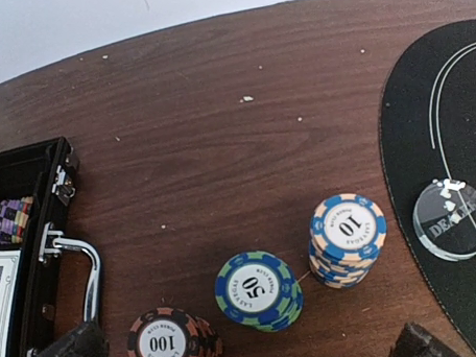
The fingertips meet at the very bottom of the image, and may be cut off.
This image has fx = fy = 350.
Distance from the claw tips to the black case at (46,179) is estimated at 230 mm.
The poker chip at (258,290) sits 79 mm from the gripper's fingertips.
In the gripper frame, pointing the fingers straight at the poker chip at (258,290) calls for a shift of 5 mm right and 42 mm down.
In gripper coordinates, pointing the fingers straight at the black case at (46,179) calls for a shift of 163 mm left and 26 mm down.
